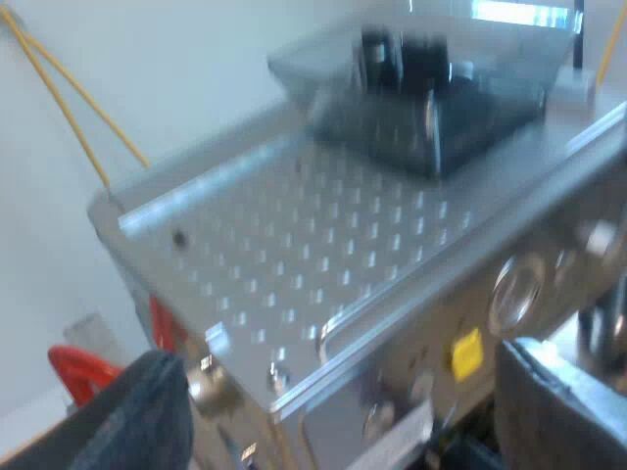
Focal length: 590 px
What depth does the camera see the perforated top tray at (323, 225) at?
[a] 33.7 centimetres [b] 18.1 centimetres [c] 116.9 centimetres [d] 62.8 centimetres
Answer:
a
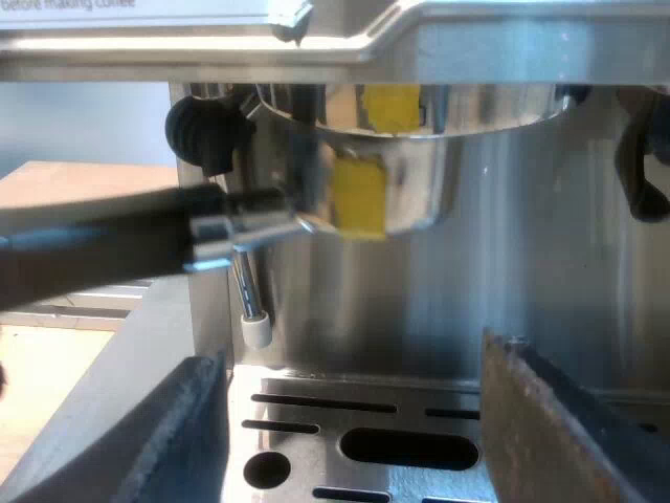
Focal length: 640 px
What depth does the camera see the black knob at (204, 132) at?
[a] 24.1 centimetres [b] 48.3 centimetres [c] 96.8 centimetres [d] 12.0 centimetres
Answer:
a
